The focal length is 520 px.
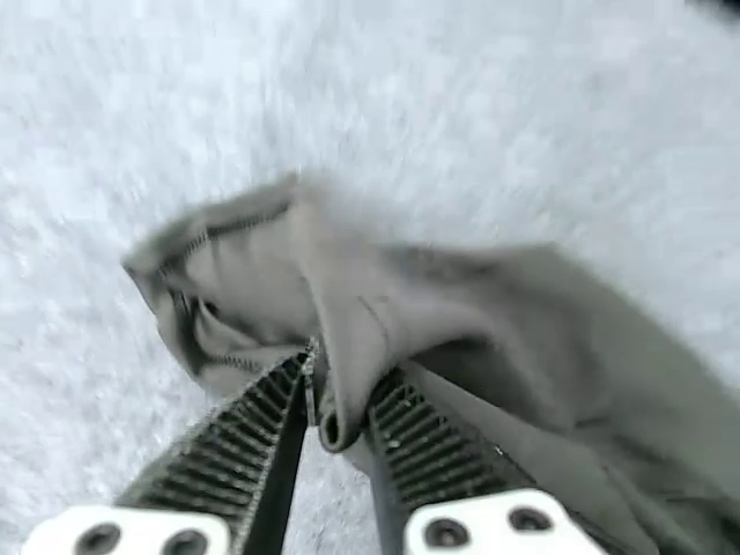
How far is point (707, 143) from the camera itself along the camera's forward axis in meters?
0.289

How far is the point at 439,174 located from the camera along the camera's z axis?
0.902ft

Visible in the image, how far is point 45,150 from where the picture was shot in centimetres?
26.2

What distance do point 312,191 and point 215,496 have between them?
198 millimetres

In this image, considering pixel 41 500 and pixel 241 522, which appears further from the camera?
pixel 41 500

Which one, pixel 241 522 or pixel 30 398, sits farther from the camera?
pixel 30 398

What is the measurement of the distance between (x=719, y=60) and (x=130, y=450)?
373 millimetres

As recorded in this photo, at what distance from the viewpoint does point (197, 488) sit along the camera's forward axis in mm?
82

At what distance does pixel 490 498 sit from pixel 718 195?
0.934 feet

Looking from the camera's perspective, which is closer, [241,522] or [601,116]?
[241,522]

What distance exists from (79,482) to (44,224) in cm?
12.4

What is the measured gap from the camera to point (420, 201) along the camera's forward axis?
10.76 inches

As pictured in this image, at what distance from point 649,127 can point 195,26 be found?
0.246 meters

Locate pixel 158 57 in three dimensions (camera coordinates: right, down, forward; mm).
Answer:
(-100, -109, 269)

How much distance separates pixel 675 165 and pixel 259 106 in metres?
0.225

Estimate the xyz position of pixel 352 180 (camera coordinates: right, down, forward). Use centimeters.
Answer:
(-0.2, -4.7, 27.1)

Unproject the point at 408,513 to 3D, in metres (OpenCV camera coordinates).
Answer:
(0.008, 0.037, 0.081)

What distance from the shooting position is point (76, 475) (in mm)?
248

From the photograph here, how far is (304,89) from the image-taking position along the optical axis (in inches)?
10.77

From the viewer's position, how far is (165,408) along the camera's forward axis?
0.831 feet

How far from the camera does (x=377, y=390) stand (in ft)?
0.388
